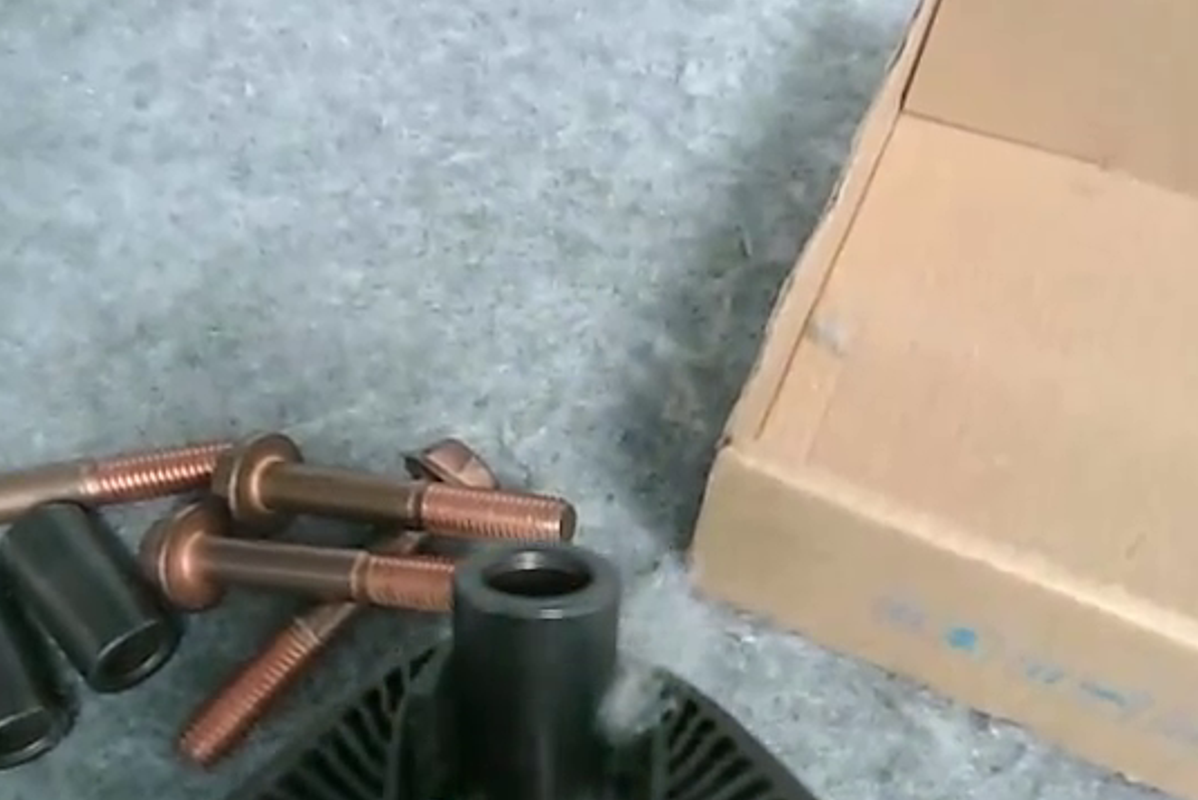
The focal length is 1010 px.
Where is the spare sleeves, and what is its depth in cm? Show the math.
Pixel: (81, 597)
Opposite edges: (28, 514), (149, 676)
Size in pixels = √((149 - 28)² + (676 - 514)²) = 202 px
True size ≈ 3.9 cm
Depth = focal length × true size / size in pixels = 1010 × 3.9 / 202 = 19.5 cm
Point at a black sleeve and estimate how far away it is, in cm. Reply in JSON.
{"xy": [529, 617], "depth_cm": 11.0}
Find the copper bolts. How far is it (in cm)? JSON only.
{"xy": [343, 491], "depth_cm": 19.0}
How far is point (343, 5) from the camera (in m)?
0.283
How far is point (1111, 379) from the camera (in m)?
0.220
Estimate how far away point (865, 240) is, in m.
0.239
